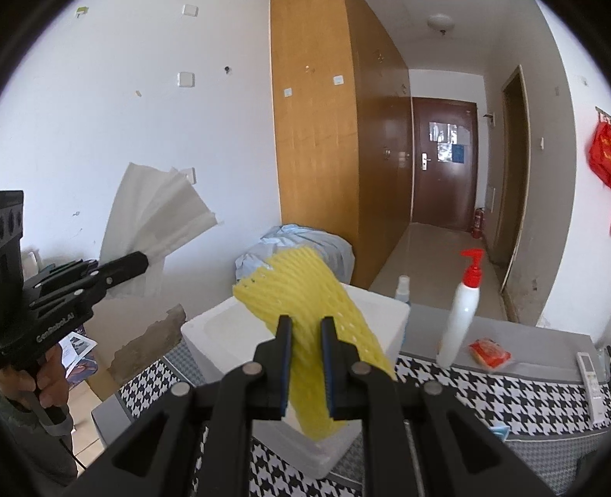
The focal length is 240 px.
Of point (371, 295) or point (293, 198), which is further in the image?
point (293, 198)

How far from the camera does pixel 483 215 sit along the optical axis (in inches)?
107.90

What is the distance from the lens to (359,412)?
6.2cm

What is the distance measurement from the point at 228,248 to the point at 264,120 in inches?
33.98

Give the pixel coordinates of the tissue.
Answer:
(159,219)

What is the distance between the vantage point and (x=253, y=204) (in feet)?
4.812

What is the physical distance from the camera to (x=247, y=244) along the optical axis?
4.866ft

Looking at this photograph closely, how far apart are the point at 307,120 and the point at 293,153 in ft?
0.800

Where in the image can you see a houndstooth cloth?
(480, 401)

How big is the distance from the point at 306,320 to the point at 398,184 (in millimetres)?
2627

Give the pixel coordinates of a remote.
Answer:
(591, 374)

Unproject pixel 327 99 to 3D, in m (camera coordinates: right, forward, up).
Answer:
(0.128, 1.224, 0.899)

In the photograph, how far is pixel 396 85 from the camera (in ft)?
6.473

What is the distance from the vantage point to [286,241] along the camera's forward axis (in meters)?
1.524

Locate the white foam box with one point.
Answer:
(213, 339)

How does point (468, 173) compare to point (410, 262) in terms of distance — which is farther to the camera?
point (468, 173)

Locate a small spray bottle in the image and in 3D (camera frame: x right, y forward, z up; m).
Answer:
(403, 289), at (0.156, 0.350, -0.063)

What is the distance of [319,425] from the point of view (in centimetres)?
10.0

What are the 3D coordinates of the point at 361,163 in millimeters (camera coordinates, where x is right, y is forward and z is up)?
(335, 1335, 512)

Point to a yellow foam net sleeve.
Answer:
[302,284]

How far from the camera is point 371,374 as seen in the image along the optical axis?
71 mm

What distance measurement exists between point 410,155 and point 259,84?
102.95 inches
